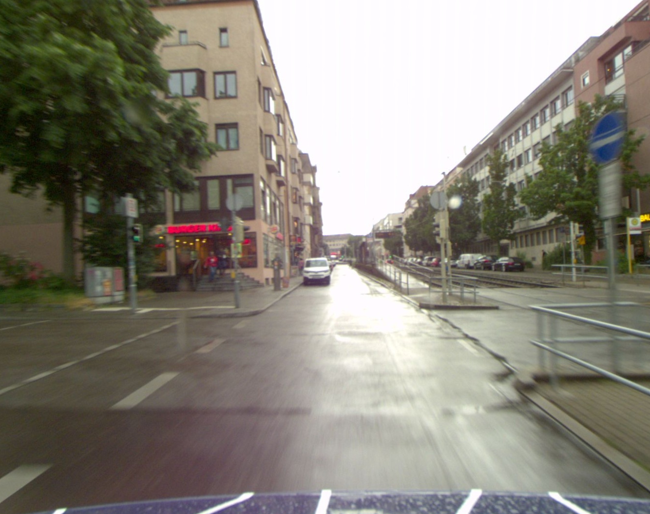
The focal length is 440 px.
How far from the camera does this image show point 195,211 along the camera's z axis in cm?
2730

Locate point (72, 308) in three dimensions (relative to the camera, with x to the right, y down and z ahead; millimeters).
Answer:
(-8454, 1739, 14861)

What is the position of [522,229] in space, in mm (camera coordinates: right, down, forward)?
(23942, -3273, 53976)

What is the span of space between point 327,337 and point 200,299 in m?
10.6

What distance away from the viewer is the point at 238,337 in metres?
10.2

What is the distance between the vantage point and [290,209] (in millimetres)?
42095

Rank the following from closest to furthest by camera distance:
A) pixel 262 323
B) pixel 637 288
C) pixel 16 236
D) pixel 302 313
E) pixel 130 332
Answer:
pixel 130 332, pixel 262 323, pixel 302 313, pixel 637 288, pixel 16 236

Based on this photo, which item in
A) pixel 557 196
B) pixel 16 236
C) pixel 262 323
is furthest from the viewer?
pixel 557 196

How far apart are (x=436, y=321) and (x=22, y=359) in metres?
9.20

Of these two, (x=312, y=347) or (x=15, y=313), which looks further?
(x=15, y=313)

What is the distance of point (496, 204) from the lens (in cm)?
5018

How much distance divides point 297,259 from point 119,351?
39.0m

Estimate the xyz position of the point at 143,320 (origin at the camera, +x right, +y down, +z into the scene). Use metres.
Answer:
(-5.42, 1.91, 13.19)

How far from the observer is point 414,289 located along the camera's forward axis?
72.6 feet

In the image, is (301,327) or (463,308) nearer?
(301,327)

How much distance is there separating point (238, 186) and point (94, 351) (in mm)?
19730

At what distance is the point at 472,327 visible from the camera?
1027 centimetres

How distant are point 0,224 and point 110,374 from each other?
23419mm

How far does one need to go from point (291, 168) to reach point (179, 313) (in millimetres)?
32890

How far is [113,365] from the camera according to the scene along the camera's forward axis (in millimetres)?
7422

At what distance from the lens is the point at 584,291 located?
1739 cm

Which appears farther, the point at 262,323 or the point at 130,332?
the point at 262,323

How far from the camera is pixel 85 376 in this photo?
678 centimetres
